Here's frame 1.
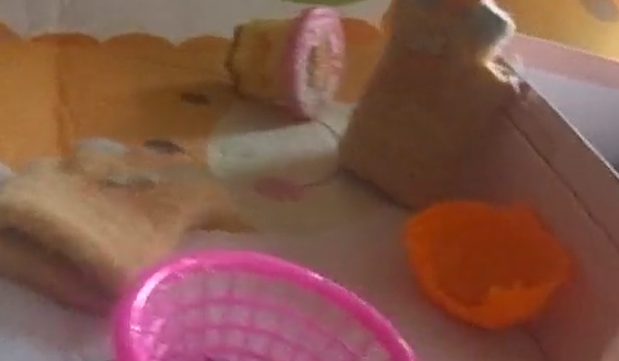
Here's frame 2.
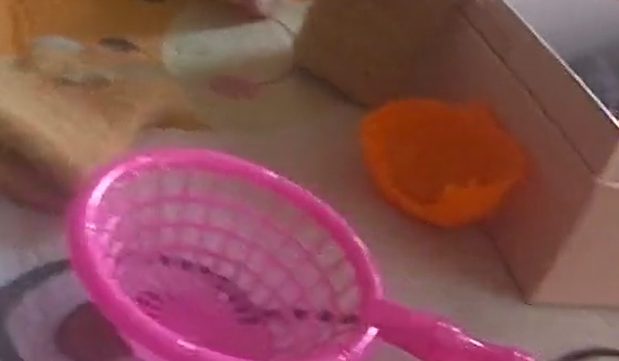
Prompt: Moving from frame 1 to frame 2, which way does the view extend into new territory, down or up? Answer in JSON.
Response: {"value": "down"}

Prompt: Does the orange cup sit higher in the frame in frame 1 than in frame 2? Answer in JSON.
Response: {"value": "no"}

